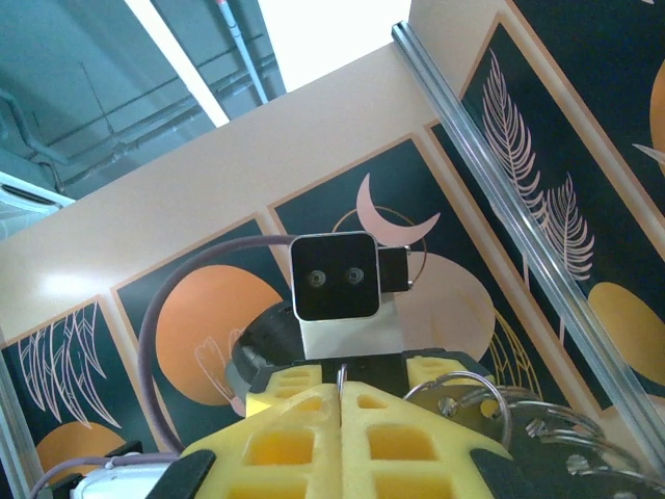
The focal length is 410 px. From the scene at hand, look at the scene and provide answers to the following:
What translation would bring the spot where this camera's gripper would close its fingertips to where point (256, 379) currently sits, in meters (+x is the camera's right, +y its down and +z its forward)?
(-0.031, 0.014, 0.064)

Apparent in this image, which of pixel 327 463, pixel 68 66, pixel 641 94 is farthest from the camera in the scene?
pixel 68 66

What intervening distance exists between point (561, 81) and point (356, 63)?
17.17 inches

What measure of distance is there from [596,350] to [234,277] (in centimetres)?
67.1

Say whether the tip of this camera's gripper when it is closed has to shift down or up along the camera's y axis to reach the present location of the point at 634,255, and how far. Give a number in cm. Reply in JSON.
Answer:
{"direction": "up", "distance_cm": 3.3}

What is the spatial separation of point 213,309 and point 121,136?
2.683 meters

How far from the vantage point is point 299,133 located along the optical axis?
828 millimetres

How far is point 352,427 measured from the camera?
6.9 centimetres

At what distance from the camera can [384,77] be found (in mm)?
837

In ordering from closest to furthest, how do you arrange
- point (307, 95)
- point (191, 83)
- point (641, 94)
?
1. point (641, 94)
2. point (307, 95)
3. point (191, 83)

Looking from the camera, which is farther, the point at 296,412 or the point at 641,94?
the point at 641,94

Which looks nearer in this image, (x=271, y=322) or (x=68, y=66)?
(x=271, y=322)

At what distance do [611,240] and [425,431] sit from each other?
0.641 m

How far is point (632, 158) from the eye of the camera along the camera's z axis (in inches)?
18.88

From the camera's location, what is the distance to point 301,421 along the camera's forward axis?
7.2 cm

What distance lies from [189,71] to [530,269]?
2.095 m

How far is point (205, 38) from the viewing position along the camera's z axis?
9.063 feet

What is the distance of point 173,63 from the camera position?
210.9 centimetres

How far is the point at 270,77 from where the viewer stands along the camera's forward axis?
9.556 feet

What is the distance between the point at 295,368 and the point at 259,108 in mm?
758

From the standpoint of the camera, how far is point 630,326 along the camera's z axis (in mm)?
637

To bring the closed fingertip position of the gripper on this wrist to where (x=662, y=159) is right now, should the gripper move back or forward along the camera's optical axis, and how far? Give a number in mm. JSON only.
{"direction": "forward", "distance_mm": 350}

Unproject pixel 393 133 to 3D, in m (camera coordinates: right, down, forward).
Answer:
(0.122, -0.241, 0.822)

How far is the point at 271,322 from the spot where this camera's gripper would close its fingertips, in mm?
188

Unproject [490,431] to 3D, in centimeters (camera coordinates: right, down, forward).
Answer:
(4.9, 5.5, 12.6)

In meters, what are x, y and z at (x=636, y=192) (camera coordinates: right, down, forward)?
(0.373, -0.075, 0.498)

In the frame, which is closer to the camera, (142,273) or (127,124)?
(142,273)
